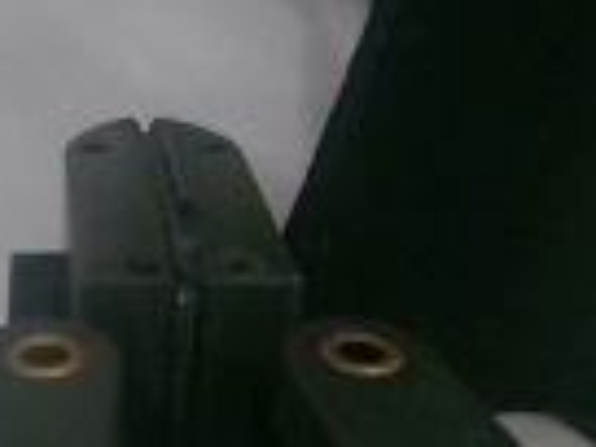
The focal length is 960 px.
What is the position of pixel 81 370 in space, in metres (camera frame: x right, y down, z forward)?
(-0.015, 0.010, 0.066)

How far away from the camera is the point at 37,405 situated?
0.063 metres

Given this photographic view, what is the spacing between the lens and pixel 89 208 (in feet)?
0.270

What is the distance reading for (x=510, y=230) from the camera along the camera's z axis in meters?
0.112

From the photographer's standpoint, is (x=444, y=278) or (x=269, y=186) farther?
(x=269, y=186)

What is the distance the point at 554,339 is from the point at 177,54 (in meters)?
0.068

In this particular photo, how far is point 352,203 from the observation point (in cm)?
9.1

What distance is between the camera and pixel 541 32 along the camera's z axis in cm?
10.5

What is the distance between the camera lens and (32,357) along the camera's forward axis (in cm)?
6.8

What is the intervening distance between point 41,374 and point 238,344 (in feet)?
0.053

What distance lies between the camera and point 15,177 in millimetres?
125

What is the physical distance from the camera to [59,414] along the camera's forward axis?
0.062m

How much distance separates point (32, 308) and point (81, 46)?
0.230 ft

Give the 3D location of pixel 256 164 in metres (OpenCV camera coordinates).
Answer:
(-0.006, -0.008, 0.137)

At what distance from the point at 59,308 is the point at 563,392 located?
5.0cm

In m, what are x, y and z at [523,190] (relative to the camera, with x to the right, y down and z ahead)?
(0.023, -0.004, 0.111)

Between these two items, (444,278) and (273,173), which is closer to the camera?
(444,278)

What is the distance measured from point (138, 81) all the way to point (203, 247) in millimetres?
67

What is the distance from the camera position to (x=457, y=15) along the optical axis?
0.103 m
